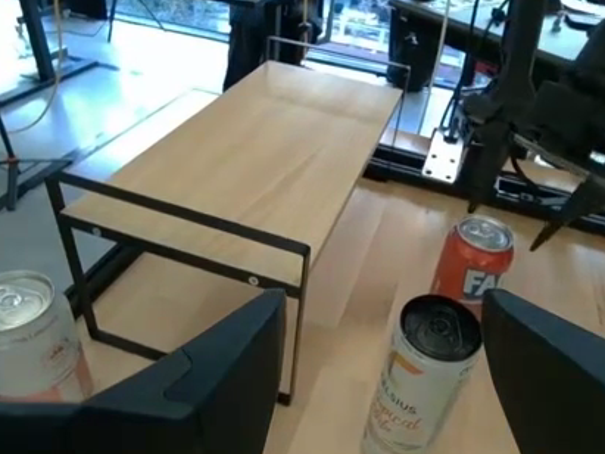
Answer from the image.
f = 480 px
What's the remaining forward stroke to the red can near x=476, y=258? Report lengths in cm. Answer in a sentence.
The along-axis distance from the fingertips to the red can near x=476, y=258 works out to 30.4 cm.
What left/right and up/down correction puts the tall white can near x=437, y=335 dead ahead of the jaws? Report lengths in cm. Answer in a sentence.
Aligning the claw with the tall white can near x=437, y=335 in the gripper's own frame takes 5.2 cm to the right and 11.3 cm down.
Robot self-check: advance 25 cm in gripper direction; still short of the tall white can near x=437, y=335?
no
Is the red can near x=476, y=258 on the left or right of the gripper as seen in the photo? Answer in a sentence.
Relative to the end effector, the red can near x=476, y=258 falls on the right.
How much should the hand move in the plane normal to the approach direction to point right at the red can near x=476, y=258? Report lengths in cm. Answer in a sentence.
Aligning the claw with the red can near x=476, y=258 in the end effector's frame takes 11.5 cm to the right and 12.3 cm down.
